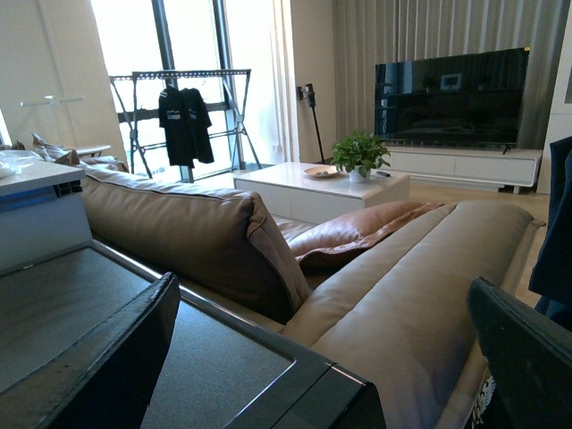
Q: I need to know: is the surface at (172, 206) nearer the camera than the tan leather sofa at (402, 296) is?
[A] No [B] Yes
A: A
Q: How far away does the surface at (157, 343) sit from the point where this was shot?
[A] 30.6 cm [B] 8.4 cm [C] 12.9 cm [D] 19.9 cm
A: B
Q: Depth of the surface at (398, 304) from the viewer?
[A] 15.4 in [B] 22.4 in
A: B
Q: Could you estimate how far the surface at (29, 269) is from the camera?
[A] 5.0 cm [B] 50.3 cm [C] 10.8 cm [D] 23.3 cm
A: B
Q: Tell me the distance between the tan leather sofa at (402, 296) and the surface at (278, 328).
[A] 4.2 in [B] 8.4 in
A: B
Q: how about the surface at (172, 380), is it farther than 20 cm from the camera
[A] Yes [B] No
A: A
